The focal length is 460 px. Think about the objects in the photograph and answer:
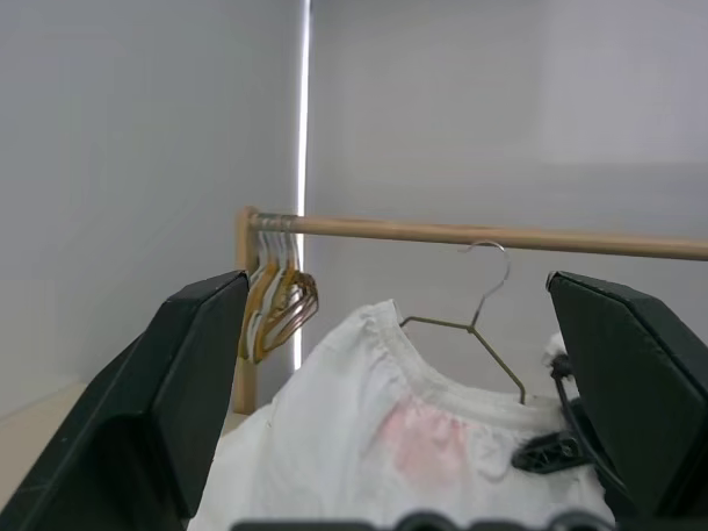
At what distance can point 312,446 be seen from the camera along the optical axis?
426mm

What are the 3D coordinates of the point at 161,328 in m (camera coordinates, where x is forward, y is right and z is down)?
(0.073, -0.031, 0.010)

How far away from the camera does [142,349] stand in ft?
0.23

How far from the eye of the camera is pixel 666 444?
0.07 meters

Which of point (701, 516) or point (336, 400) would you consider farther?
point (336, 400)

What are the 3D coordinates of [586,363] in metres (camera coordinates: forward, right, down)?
(0.094, 0.047, 0.020)

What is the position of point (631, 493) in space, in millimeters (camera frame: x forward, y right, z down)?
(78, 47, 39)

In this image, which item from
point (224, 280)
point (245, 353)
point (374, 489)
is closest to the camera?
point (224, 280)

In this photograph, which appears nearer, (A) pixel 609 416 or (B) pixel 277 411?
(A) pixel 609 416

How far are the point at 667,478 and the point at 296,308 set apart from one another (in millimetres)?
779

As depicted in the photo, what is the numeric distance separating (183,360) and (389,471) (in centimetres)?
38.5

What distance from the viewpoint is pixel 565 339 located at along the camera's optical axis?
10.4 centimetres

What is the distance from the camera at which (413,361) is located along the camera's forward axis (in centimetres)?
46.5

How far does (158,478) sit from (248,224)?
0.78m

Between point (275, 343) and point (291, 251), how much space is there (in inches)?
6.38

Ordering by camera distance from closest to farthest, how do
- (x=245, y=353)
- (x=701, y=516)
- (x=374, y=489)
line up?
(x=701, y=516)
(x=374, y=489)
(x=245, y=353)

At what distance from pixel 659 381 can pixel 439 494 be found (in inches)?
14.65

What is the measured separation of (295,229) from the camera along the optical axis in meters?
0.80

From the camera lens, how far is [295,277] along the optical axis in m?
0.83

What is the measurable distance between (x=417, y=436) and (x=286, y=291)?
411mm

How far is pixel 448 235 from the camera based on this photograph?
69.9 cm

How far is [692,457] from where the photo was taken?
0.07 meters

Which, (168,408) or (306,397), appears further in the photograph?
(306,397)
